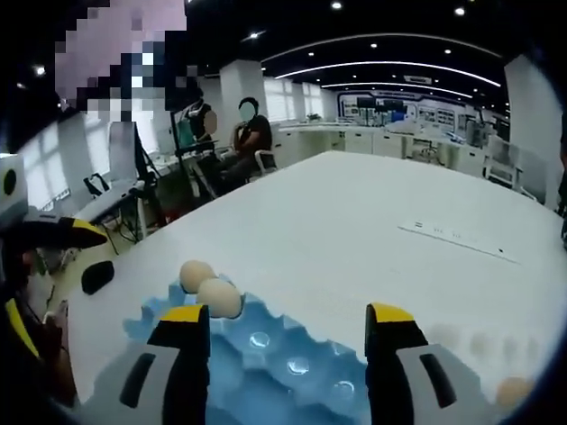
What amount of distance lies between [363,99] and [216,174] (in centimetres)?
527.2

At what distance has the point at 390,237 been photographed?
0.279 meters

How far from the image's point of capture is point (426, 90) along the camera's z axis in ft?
12.408

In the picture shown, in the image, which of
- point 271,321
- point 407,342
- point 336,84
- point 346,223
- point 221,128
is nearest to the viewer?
point 407,342

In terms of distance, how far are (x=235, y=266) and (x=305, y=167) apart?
52.0 cm

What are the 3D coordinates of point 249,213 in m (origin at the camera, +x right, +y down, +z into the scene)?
(-0.076, 0.003, 0.417)

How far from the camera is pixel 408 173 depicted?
55.8 centimetres

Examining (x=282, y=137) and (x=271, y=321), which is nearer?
(x=271, y=321)

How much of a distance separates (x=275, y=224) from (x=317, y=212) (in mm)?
90

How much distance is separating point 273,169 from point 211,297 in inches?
72.06

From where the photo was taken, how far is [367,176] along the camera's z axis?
55.2 centimetres

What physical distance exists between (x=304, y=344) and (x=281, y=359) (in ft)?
0.076

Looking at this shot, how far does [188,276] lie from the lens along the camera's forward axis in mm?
186

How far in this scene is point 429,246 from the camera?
23.9cm

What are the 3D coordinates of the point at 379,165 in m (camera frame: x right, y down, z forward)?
(0.375, -0.187, 0.661)

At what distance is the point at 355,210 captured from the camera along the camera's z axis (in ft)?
1.227

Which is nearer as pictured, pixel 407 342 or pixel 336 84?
pixel 407 342

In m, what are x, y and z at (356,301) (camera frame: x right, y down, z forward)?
(0.082, 0.100, 0.188)

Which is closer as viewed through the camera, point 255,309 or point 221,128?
point 255,309

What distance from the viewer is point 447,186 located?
433mm

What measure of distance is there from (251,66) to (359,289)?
4.899m

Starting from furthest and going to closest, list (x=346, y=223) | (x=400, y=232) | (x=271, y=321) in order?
1. (x=346, y=223)
2. (x=400, y=232)
3. (x=271, y=321)

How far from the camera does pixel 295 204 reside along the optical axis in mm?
429
